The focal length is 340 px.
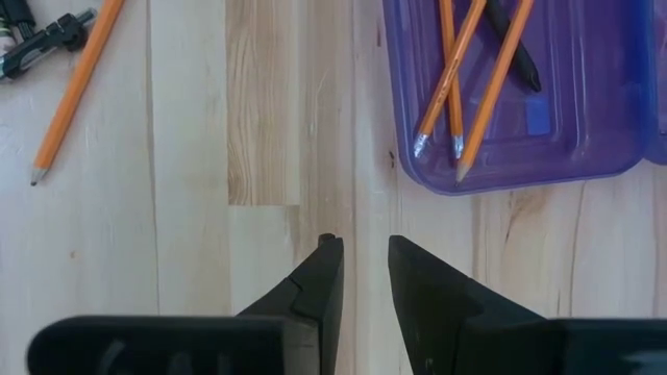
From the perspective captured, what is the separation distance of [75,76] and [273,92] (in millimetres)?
113

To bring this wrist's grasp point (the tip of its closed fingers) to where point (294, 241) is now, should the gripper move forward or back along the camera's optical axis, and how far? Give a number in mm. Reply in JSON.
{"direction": "forward", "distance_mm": 103}

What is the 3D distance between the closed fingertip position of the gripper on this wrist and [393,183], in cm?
11.1

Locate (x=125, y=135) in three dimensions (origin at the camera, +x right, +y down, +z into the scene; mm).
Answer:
(-125, -32, 200)

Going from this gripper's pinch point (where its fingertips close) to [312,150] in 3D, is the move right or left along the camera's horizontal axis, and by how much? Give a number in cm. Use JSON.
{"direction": "left", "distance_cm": 2.5}

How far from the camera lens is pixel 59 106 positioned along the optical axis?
194mm

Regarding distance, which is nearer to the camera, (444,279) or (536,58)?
(444,279)

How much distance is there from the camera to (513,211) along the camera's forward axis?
222 mm

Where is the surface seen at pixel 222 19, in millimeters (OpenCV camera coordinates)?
(-67, -102, 201)

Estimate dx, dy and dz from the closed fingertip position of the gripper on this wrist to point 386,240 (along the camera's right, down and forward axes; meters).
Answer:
(0.022, 0.014, 0.107)

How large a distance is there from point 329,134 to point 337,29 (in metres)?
0.07

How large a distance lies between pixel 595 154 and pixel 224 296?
0.814 ft

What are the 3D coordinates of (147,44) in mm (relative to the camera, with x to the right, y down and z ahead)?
(-111, -86, 199)

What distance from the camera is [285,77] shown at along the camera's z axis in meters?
0.21

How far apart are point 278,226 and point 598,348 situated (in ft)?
0.61

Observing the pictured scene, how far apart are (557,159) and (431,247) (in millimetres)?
99

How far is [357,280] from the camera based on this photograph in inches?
8.52

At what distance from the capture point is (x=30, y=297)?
0.20m

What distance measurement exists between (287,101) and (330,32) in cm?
5.0

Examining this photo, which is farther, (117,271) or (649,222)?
(649,222)

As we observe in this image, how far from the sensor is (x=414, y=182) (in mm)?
216

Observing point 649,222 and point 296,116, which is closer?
point 296,116

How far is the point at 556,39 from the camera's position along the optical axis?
0.22 metres

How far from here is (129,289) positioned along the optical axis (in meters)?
0.20

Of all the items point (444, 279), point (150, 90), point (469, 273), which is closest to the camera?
point (444, 279)

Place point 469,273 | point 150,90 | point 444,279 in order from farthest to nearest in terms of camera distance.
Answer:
point 469,273 → point 150,90 → point 444,279

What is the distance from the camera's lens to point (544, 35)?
217 mm
